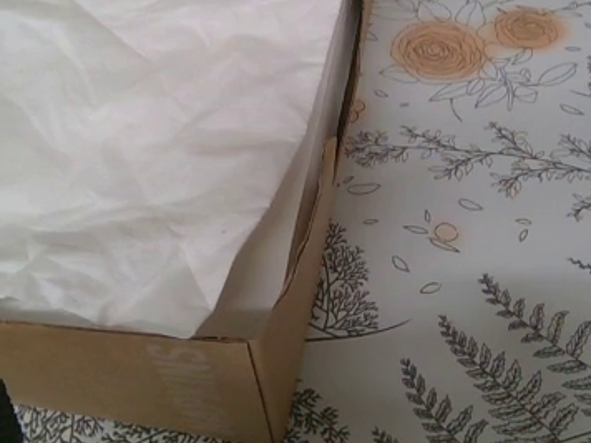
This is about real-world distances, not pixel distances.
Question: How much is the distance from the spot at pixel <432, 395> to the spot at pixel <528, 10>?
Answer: 18.4 cm

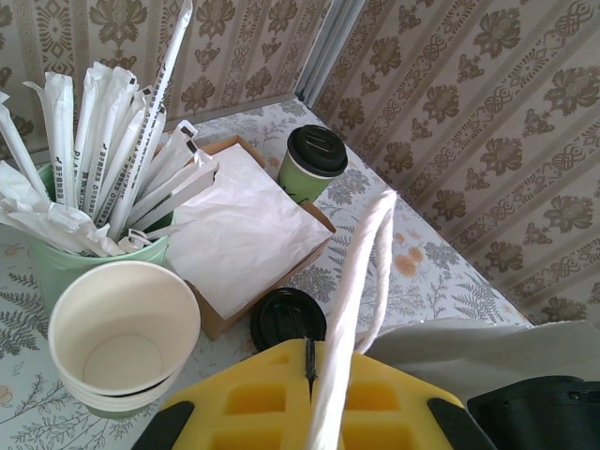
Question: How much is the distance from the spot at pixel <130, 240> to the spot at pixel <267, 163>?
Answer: 41.1 cm

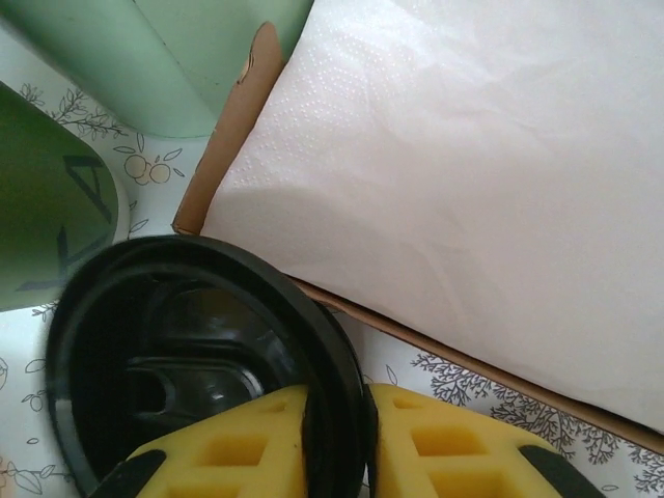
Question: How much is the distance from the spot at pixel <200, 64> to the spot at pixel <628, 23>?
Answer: 12.6 cm

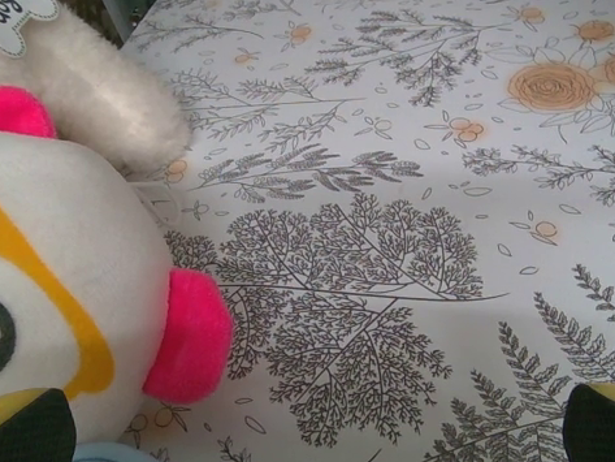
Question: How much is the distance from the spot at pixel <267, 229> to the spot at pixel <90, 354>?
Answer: 10.1 cm

